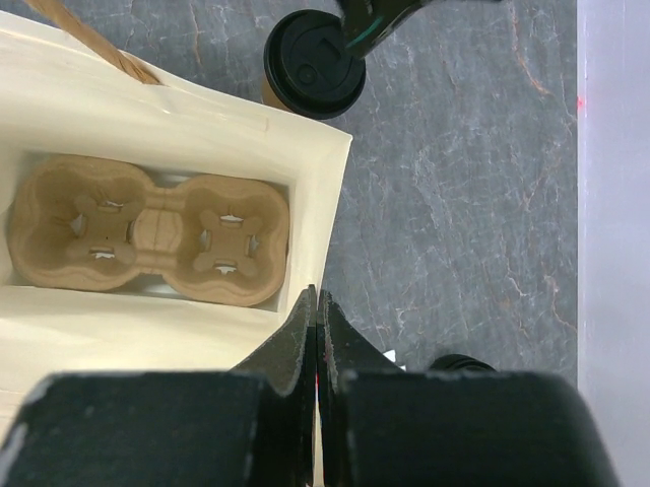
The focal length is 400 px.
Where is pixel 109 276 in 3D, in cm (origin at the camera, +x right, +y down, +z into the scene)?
(-16.5, 2.5, 30.5)

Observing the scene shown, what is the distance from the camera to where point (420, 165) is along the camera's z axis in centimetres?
47.7

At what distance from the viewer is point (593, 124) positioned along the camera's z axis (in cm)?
56.1

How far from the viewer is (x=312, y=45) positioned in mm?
318

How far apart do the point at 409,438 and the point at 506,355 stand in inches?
22.56

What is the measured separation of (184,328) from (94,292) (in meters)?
0.08

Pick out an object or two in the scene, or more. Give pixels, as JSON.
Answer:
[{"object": "paper bag", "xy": [151, 346]}]

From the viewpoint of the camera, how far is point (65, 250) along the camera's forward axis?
30.9cm

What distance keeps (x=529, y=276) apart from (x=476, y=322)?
0.11 metres

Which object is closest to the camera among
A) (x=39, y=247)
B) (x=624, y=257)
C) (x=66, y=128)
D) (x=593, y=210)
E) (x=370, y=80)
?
(x=66, y=128)

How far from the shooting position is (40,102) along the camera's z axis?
0.755 ft

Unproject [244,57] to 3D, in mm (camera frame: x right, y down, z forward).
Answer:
(-80, -191, 402)

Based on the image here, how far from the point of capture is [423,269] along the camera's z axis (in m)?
0.48

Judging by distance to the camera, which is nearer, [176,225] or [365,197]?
[176,225]

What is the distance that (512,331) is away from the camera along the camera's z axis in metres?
0.54

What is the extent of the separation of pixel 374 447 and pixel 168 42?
433 millimetres

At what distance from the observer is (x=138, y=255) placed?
31.0cm

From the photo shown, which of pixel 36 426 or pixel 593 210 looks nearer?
pixel 36 426
